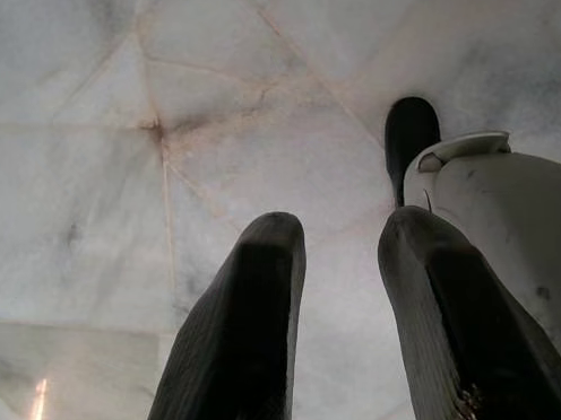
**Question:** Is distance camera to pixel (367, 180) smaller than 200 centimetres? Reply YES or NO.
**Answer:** YES

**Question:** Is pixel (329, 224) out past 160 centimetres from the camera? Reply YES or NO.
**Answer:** NO

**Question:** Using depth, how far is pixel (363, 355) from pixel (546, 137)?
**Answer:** 40.2 centimetres

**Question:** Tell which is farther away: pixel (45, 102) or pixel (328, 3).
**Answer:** pixel (45, 102)

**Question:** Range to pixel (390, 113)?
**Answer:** 60.7 centimetres

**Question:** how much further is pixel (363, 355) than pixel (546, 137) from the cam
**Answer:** 10.5 centimetres

